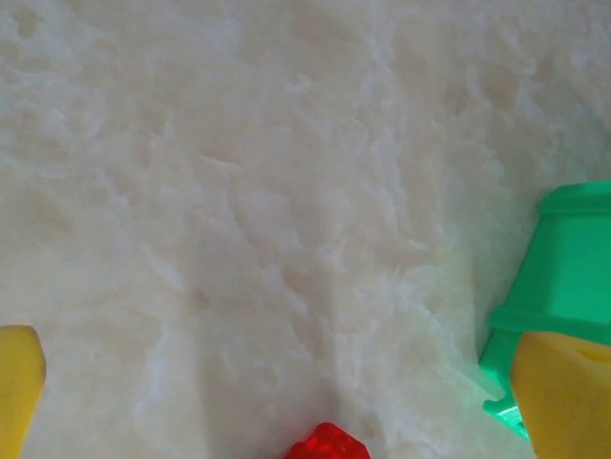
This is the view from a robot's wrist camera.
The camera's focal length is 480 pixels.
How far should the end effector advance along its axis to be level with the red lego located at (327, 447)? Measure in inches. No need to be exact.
3
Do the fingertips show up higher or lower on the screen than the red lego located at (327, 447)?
higher
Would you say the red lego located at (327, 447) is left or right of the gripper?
right
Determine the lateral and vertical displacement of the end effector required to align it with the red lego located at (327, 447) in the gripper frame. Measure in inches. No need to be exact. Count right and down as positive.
1, 6
